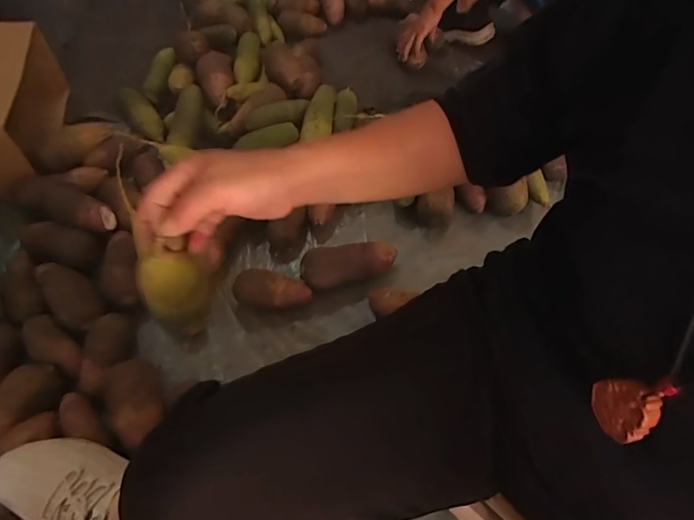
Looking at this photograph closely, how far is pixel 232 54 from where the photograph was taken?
1.157 meters

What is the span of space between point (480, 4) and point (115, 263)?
3.979 ft

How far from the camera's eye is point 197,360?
719 mm

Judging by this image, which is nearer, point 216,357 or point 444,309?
point 444,309

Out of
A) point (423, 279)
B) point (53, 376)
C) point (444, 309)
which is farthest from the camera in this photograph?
point (423, 279)

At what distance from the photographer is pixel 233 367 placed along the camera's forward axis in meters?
0.731

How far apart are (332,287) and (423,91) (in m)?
0.662

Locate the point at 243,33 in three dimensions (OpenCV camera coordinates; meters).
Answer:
(-0.264, -0.579, 1.139)

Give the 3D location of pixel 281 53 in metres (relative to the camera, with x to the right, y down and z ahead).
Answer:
(-0.153, -0.480, 1.034)

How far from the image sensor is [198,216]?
1.079 feet

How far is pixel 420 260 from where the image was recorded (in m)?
0.855

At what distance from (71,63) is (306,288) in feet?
3.289

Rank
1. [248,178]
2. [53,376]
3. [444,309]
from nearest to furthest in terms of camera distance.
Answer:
[248,178], [444,309], [53,376]

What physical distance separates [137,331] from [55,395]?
13.9cm

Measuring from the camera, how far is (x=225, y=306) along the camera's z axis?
780 mm

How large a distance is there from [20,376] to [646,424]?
73.9cm

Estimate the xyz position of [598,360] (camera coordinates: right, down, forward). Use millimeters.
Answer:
(159, 63, 282)

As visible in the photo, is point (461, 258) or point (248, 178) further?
point (461, 258)

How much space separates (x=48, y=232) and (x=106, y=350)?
0.917 ft

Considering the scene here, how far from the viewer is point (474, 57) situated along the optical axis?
1232 millimetres

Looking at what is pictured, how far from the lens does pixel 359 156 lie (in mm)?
366

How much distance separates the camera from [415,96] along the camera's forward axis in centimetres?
114.6

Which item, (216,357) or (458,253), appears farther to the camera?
(458,253)
